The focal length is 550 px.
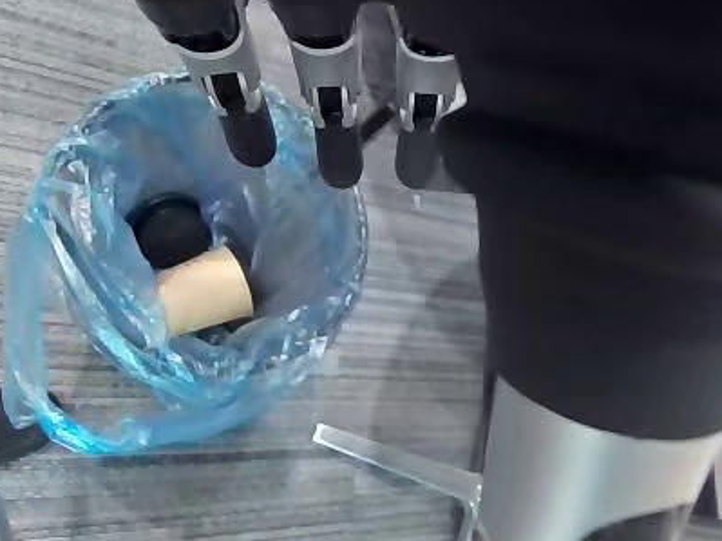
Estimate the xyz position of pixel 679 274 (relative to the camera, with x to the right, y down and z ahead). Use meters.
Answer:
(0.035, 0.000, 0.057)

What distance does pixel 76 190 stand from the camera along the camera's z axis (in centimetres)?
36.1

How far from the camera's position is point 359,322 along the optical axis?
687 millimetres

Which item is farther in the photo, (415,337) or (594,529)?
(415,337)

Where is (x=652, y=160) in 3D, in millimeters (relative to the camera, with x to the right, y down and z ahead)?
(31, -12, 54)

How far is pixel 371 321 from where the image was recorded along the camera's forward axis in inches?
27.33

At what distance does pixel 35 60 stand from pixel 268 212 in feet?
0.958

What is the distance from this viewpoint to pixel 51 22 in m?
0.609

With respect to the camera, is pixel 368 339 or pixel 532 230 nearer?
pixel 532 230

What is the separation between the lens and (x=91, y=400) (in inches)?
22.66

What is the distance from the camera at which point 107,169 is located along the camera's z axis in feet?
1.268

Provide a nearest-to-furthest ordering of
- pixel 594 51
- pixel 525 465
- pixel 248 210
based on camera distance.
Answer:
pixel 594 51 < pixel 525 465 < pixel 248 210

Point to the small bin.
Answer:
[71,344]

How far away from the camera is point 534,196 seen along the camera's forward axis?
60mm

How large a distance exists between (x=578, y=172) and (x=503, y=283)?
18mm

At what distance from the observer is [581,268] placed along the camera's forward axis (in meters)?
0.061

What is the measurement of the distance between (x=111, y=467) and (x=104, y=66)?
0.411 m
